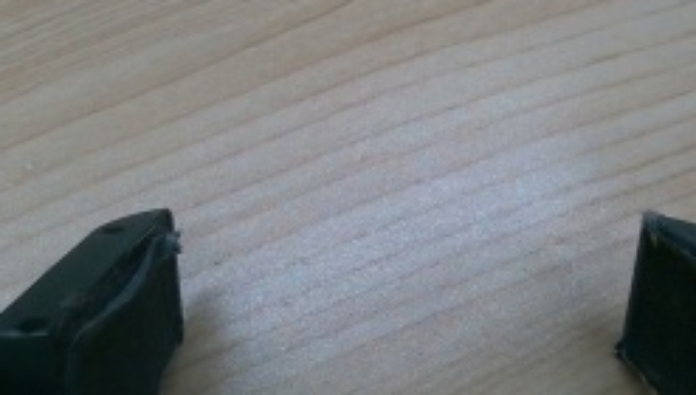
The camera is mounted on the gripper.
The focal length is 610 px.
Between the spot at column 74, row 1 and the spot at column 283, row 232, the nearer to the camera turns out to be the spot at column 283, row 232.
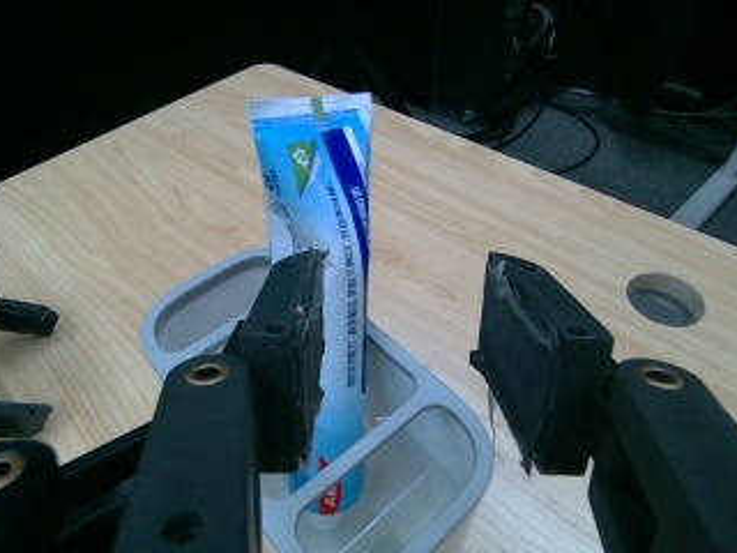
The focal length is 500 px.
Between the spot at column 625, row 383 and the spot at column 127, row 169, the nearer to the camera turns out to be the spot at column 625, row 383.
